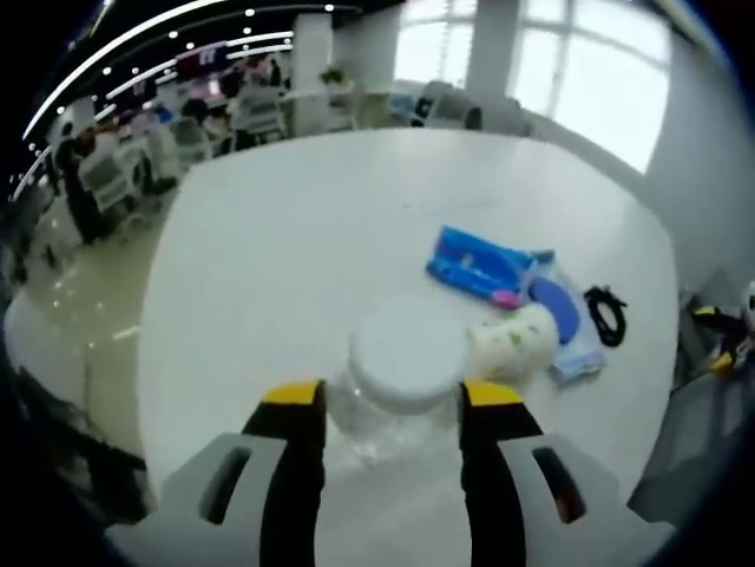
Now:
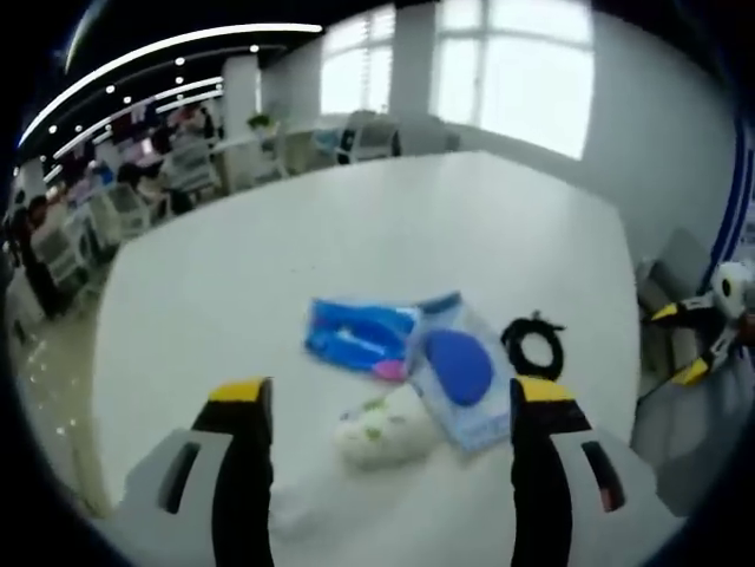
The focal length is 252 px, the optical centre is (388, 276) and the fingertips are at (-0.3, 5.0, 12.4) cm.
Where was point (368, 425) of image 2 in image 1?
[511, 331]
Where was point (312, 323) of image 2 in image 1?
[436, 249]
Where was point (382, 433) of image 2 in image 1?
[521, 339]
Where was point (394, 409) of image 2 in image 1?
[532, 320]
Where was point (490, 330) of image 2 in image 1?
[576, 288]
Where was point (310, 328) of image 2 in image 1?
[434, 254]
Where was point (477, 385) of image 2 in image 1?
[570, 327]
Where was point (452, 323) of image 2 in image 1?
[548, 275]
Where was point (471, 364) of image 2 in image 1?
[565, 309]
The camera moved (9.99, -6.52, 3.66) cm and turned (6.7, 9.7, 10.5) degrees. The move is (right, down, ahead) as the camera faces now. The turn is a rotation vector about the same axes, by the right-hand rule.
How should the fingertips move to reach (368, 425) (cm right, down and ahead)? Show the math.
Match in image 1: (511, 331)
Lens distortion: too large to triangulate
Estimated depth ≈ 17.6 cm
Right of the camera ≈ -1.6 cm
Down from the camera ≈ 11.9 cm
From the fingertips = (right, down, depth) − fingertips = (-1.6, 11.9, 17.6) − (-0.3, 5.0, 12.4) = (-1.3, 6.9, 5.2) cm
Would closing now pinch that exact spot? no
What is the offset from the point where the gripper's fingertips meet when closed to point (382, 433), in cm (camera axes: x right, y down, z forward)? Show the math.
Match in image 1: (521, 339)
Lens distortion: too large to triangulate
Estimated depth ≈ 17.2 cm
Right of the camera ≈ -0.5 cm
Down from the camera ≈ 12.4 cm
From the fingertips = (right, down, depth) − fingertips = (-0.5, 12.4, 17.2) − (-0.3, 5.0, 12.4) = (-0.2, 7.4, 4.8) cm
Would closing now pinch that exact spot? no
